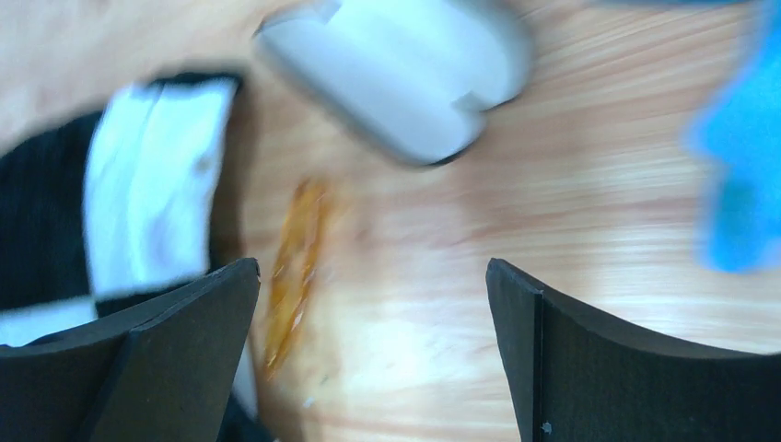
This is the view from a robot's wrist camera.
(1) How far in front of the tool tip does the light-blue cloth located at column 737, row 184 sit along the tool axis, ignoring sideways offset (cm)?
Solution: 5 cm
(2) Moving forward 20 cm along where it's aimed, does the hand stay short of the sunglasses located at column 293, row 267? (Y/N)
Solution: N
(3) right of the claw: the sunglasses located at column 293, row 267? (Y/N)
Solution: N
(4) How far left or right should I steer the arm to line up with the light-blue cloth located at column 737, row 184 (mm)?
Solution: 167 mm to the right
